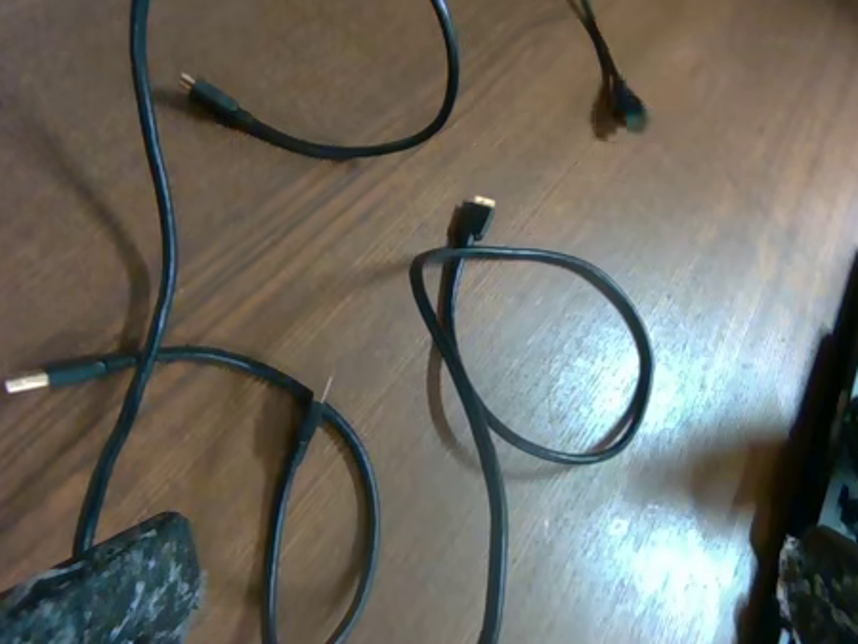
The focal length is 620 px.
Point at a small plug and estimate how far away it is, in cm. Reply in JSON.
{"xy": [201, 90], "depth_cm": 29.8}
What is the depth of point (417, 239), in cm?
33.7
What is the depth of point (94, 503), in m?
0.234
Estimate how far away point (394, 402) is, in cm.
30.2
